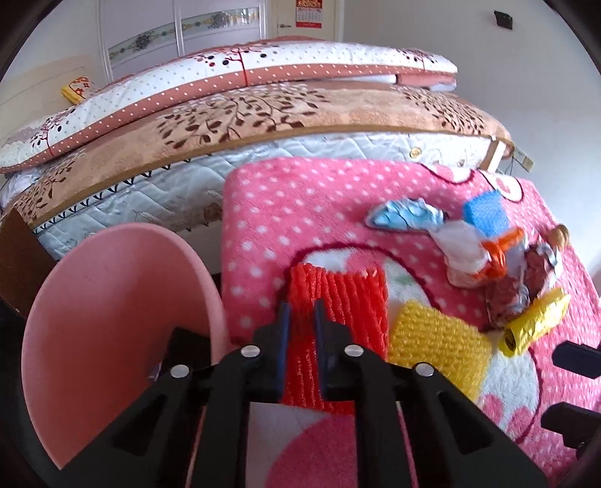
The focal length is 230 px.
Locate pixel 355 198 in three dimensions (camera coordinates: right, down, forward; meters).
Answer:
(0.052, -0.047, 0.216)

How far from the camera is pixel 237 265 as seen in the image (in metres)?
0.156

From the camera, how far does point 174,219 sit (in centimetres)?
43.3

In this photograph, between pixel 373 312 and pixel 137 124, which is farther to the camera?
pixel 137 124

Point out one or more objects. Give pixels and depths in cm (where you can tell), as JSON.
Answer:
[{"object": "pink dotted blanket", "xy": [300, 195], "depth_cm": 20.8}, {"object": "bed", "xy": [263, 112], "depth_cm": 37.6}, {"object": "pink bin", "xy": [112, 330], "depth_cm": 18.9}, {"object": "red foam net", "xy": [345, 300]}]

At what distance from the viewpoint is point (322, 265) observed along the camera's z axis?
16.6cm

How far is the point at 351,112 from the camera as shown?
1.322 feet

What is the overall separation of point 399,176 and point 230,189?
183 millimetres

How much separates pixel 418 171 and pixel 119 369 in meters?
0.438

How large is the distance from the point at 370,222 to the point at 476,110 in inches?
34.92

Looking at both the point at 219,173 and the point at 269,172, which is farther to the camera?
the point at 219,173

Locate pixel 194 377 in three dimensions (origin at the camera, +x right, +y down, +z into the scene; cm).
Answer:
(-3.8, 4.6, 6.6)

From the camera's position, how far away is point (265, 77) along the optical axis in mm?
478

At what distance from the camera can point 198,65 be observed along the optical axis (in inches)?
15.81

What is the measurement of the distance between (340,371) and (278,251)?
0.350ft

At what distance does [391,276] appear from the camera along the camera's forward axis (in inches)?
6.48

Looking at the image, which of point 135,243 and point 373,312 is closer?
point 373,312

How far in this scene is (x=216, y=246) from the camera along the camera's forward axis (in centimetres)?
49.4
